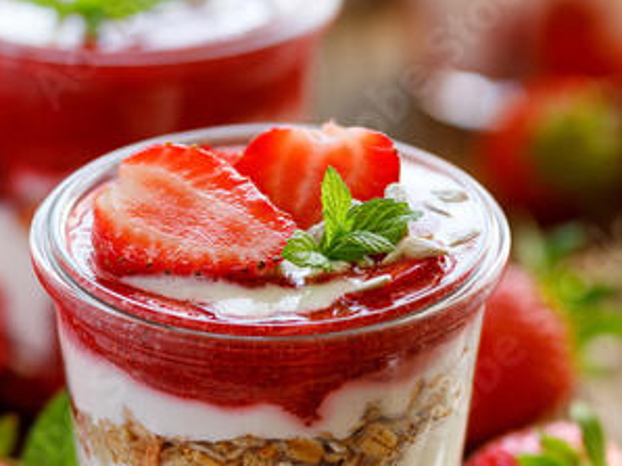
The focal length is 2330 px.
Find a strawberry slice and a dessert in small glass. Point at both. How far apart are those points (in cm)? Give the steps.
Strawberry slice: pixel (184, 218), depth ≈ 37.7 cm
Dessert in small glass: pixel (270, 391), depth ≈ 36.3 cm
Gap across the image ≈ 3.1 cm
Depth gap = 37.7 - 36.3 = 1.4 cm
Straight-line distance = √(gap across the image² + depth gap²) = √(3.1² + 1.4²) = 3.4 cm
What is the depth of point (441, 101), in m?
0.634
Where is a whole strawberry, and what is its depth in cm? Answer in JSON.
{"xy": [520, 358], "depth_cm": 46.9}
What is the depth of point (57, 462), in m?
0.416
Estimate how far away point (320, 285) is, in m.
0.369
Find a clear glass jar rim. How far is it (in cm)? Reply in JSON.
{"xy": [94, 295], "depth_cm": 37.2}
